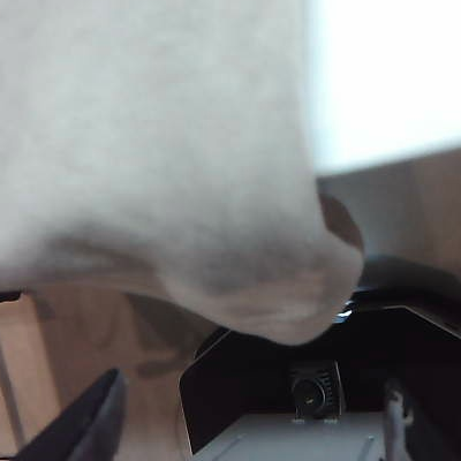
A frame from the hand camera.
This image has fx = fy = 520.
The three-part move needed to put the fingertips on the cloth at <116, 143> is 29 millimetres left, 34 millimetres up and 31 millimetres forward.
